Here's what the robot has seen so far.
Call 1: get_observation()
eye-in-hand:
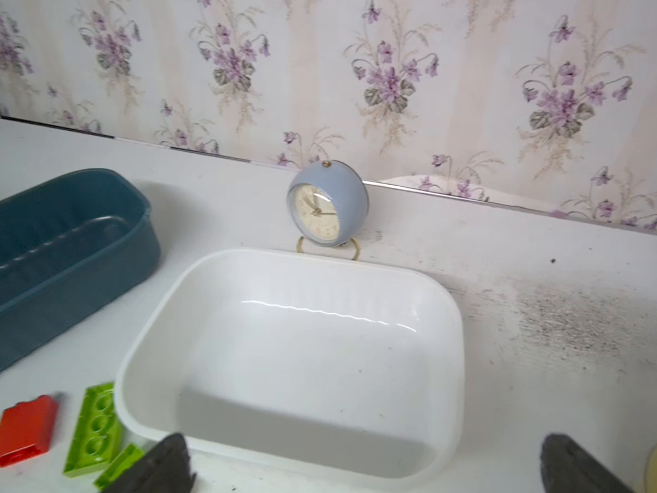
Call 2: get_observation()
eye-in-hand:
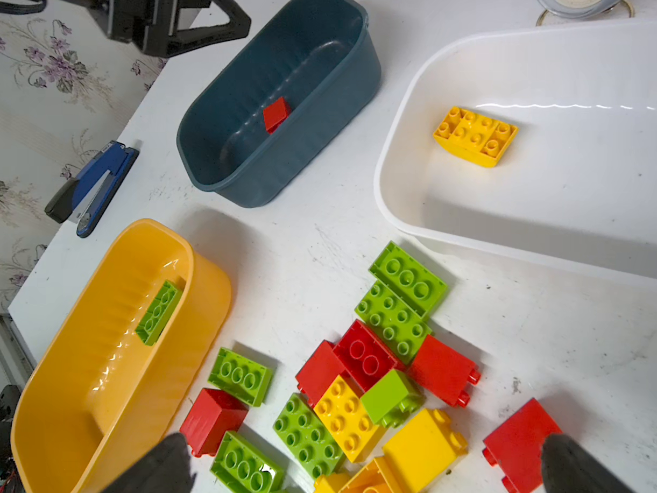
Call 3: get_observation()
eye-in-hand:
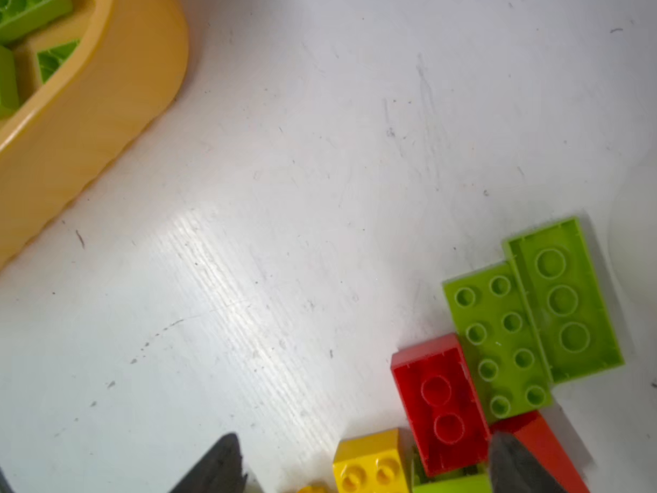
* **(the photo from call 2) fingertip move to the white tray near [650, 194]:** Right by 198 millimetres, up by 6 millimetres and forward by 170 millimetres.
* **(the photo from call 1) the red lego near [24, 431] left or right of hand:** Left.
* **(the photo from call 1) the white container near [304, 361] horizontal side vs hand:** Left.
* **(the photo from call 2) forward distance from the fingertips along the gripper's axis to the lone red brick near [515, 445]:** 71 millimetres.
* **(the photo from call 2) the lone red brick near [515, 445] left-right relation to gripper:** Right.
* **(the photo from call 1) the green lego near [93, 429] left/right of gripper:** Left.
